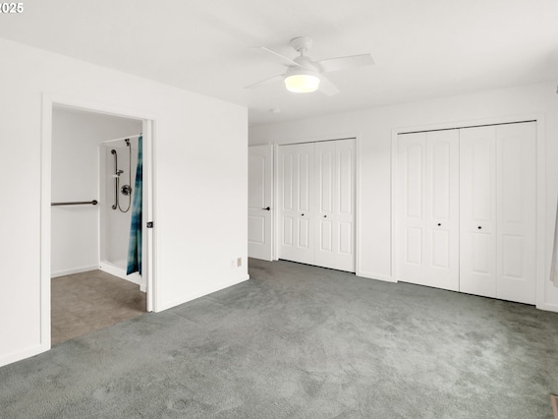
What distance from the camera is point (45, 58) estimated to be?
8.66 ft

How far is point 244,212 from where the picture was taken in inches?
176

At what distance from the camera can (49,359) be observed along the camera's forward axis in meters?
2.56

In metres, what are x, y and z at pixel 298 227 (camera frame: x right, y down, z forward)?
(0.32, 0.30, 5.45)

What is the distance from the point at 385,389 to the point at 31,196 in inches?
114

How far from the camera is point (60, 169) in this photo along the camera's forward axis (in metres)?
4.89

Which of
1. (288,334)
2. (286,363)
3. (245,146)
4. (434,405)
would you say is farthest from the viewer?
(245,146)

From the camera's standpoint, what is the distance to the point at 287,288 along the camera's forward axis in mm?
4159

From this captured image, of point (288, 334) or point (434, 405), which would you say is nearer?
point (434, 405)

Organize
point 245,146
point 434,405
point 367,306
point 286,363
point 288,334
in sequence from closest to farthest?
point 434,405 < point 286,363 < point 288,334 < point 367,306 < point 245,146

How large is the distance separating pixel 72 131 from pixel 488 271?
231 inches

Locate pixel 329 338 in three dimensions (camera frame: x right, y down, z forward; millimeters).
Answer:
(433, 1097, 2781)

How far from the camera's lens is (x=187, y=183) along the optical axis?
3725mm

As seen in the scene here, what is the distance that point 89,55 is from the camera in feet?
9.04

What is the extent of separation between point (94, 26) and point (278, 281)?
335cm

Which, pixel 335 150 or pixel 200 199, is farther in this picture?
pixel 335 150

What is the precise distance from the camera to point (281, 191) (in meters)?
5.61

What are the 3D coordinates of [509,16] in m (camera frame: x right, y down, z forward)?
(1.47, -1.23, 2.04)

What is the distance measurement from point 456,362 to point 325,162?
327cm

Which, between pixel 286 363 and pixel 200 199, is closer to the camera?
pixel 286 363

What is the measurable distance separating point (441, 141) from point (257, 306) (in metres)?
2.92

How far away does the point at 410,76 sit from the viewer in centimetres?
314

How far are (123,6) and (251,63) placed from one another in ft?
3.59
